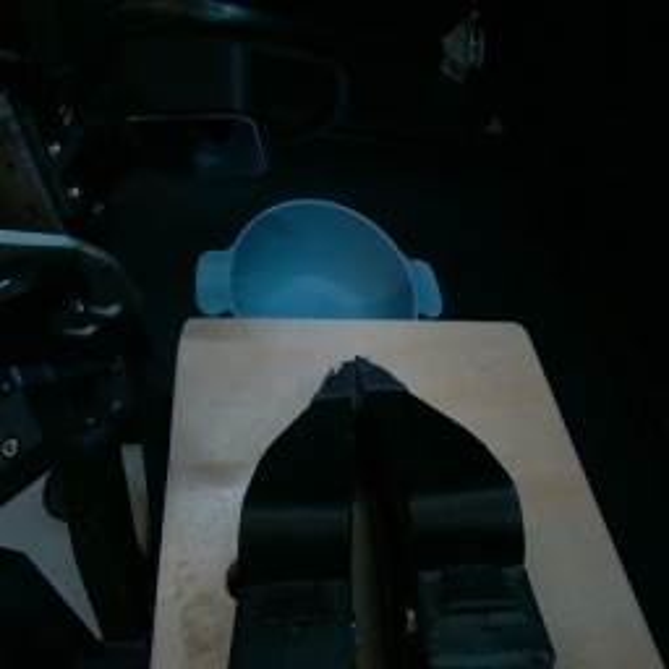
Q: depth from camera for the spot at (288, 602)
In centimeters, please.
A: 7.0 centimeters
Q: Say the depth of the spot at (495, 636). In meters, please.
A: 0.065 meters
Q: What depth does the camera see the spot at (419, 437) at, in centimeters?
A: 9.1 centimeters
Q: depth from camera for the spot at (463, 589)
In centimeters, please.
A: 7.0 centimeters
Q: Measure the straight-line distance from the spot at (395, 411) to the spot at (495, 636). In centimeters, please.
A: 4.5 centimeters
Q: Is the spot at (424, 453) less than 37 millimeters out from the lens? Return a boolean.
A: False
